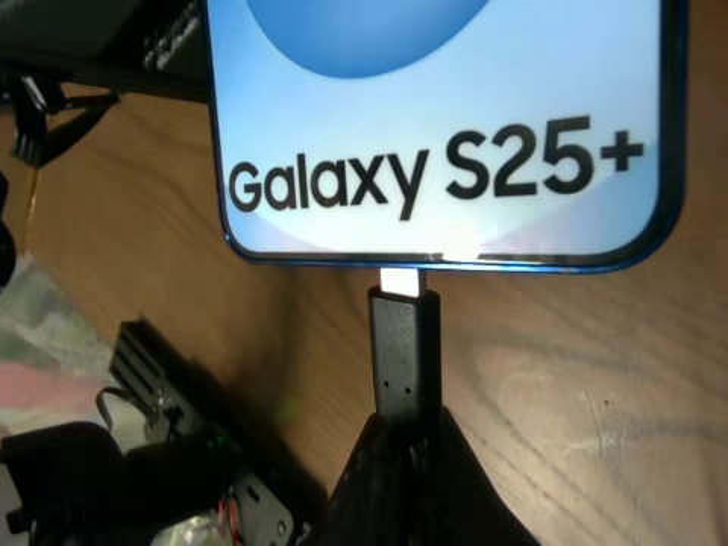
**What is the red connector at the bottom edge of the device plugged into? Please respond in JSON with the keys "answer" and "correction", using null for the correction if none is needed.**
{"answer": "the bottom edge of a device with a lit screen", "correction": "The connector's housing is black, not red."}

**Which one is more in the foreground, the point at [175, 119] or the charger near [404, 364]?**
the charger near [404, 364]

**Find the real distance, not the image one, between the charger near [404, 364] and the point at [721, 376]. [metres]**
around 0.212 m

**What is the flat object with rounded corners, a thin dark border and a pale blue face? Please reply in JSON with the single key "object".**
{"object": "smartphone"}

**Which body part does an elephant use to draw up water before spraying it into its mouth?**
Its trunk

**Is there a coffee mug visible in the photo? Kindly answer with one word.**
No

